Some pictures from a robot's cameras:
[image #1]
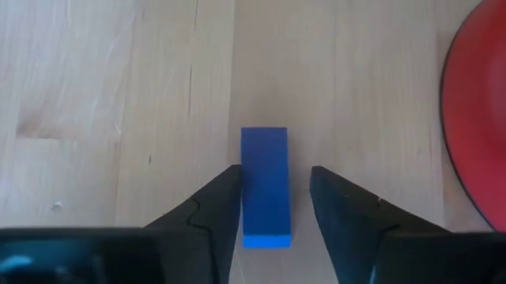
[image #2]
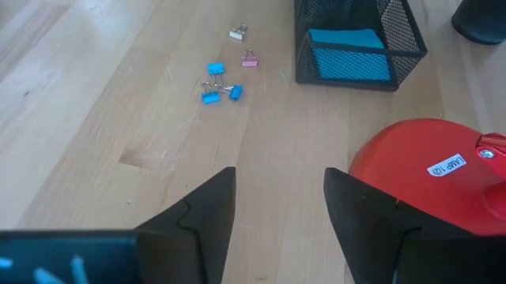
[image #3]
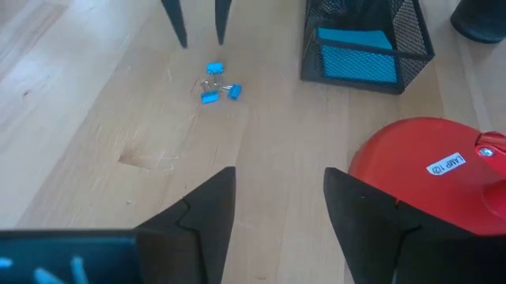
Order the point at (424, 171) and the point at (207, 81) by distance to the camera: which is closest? The point at (424, 171)
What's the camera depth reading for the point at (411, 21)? 0.254 m
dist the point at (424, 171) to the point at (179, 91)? 0.220 m
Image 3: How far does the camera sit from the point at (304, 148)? 0.228 m
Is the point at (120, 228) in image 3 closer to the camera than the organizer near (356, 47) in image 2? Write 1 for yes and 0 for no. 1
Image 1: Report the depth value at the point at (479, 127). 0.102 m
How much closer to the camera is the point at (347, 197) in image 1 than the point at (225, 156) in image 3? 0.142 m
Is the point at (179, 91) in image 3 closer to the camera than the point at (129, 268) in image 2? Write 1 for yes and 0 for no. 0
